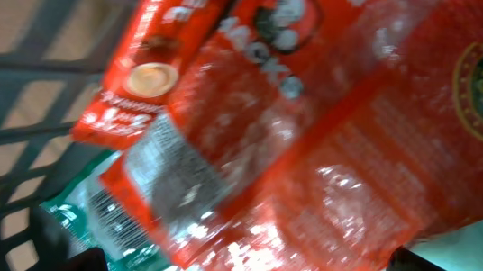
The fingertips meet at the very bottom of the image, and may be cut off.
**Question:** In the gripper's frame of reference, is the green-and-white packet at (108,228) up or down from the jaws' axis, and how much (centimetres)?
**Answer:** 3 down

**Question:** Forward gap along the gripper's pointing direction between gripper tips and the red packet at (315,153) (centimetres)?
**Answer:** 1

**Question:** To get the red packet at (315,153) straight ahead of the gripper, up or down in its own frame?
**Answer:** up

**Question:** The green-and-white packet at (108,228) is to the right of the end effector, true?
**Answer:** nope

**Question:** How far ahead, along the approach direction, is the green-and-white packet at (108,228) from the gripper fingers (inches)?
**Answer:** 2

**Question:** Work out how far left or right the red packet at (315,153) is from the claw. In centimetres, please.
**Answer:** 2 to the right

